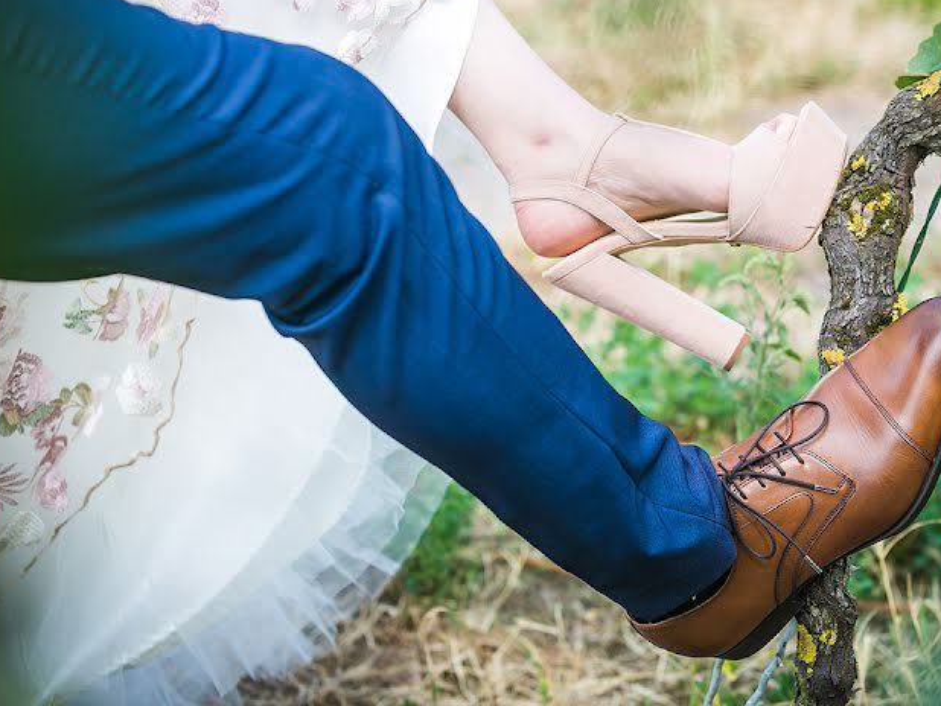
**Question:** Is the shoelace bow near (763, 475) further back in the scene than the surface at (265, 186)?
**Answer:** Yep

**Question:** What's the camera depth reading for the brown leather oxford shoe near (835, 473)? Tell me briefly.
**Answer:** Approximately 117.6 cm.

**Question:** What's the distance from my viewpoint to the nude high heel sandal near (751, 219)? Tell me briefly.
**Answer:** Around 119.7 cm.

**Question:** How far does the shoe sole near (905, 519) lie from the point of view of this shot? Tell me briefly.
**Answer:** Looks like 117.6 cm.

**Question:** Of the surface at (370, 270) and the surface at (422, 69), which has the smaller depth? Tell me briefly.
**Answer:** The surface at (370, 270), I think.

**Question:** What is the depth value of the surface at (717, 333)? Tell me briefly.
**Answer:** The camera is 123.9 cm from the surface at (717, 333).

